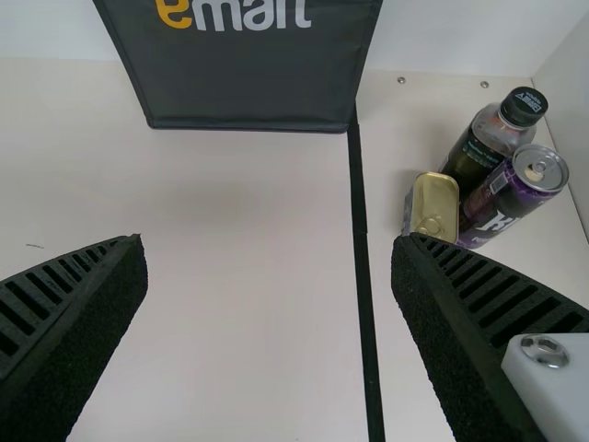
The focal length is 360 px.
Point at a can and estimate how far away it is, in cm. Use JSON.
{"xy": [530, 179], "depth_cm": 34.2}
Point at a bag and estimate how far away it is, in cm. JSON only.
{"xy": [254, 64], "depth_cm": 41.3}
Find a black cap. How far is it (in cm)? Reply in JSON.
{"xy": [525, 106], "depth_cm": 35.9}
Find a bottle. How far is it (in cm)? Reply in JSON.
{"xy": [503, 126], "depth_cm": 38.1}
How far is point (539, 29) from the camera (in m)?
0.529
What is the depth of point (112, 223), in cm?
46.1
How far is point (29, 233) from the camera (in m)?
0.449
